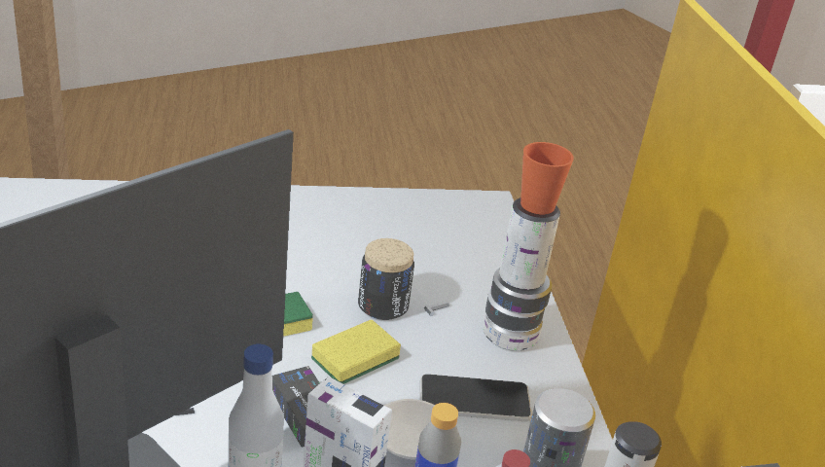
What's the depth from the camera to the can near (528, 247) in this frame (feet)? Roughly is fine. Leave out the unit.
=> 4
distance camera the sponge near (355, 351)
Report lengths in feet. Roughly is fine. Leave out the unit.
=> 4
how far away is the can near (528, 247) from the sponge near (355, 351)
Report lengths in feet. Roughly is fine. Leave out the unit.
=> 1
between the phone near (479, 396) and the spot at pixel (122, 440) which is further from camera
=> phone near (479, 396)
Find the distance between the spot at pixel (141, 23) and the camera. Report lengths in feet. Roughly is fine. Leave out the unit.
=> 12
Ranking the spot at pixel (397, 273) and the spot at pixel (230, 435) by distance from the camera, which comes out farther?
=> spot at pixel (397, 273)
